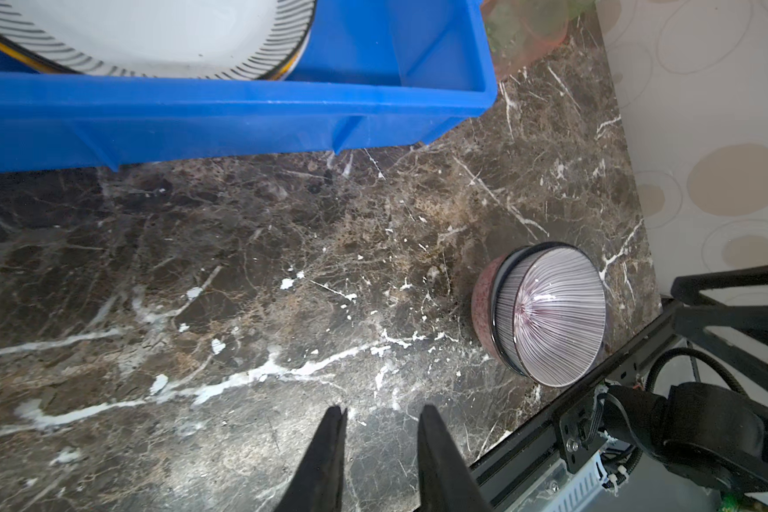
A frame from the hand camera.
Operator: Quick one: fingertip distance to the blue bin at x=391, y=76? Use cm. Reply in plain English.
Robot: Straight-line range from the fingertips to the blue bin: 29.7 cm.
